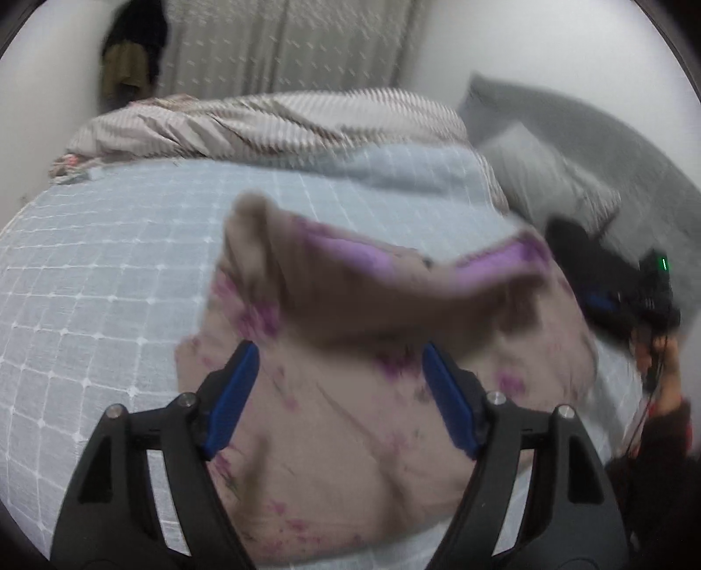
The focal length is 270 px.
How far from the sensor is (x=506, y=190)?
0.92 metres

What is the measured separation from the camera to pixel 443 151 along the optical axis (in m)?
0.78

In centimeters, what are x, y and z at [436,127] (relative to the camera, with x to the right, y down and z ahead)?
(34.0, -54.5, 81.7)

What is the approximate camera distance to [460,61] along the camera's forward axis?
1338 millimetres

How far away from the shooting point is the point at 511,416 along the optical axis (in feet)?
0.21

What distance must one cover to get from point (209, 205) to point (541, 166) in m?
1.17

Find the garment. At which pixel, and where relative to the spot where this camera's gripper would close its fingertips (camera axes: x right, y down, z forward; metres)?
[351,417], offset (0.009, 0.092, 0.094)

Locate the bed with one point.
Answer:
[88, 263]

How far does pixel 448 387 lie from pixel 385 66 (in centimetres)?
241.3

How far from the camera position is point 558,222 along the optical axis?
0.71 meters

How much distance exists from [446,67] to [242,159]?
1.86 meters

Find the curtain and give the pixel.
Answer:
(285, 44)

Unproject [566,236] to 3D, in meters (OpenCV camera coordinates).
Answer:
(0.719, -0.135, 0.632)

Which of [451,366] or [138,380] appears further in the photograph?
[138,380]

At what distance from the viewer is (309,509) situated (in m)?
0.16

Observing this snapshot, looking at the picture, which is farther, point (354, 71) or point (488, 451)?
point (354, 71)

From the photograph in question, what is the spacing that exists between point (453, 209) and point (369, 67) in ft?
5.71

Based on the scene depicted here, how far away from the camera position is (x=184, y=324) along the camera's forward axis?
28.0 cm

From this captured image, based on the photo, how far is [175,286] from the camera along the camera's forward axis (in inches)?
12.56

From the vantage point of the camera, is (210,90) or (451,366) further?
(210,90)
